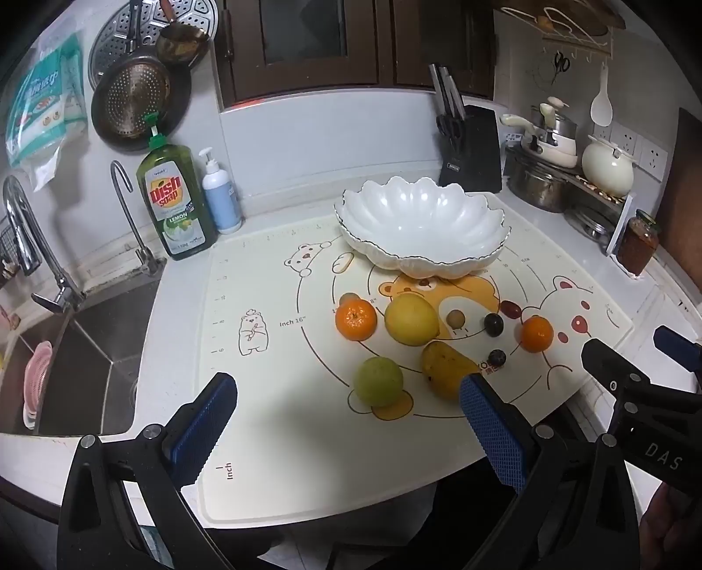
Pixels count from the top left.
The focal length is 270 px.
* **viewer distance to the surface at (415, 110):** 519 mm
* **the surface at (402, 451) observed depth:** 219 mm
* **the surface at (173, 283) or the surface at (173, 340) farther away:** The surface at (173, 283)
* **the surface at (510, 400) camera distance:** 240 mm
* **the surface at (375, 123) distance from viewpoint:** 524 mm
* **distance between the surface at (195, 437) and the surface at (510, 400):** 292 mm
* **the surface at (195, 437) depth:** 67 mm
* **the surface at (415, 110) to the surface at (375, 123) dist:** 112 mm
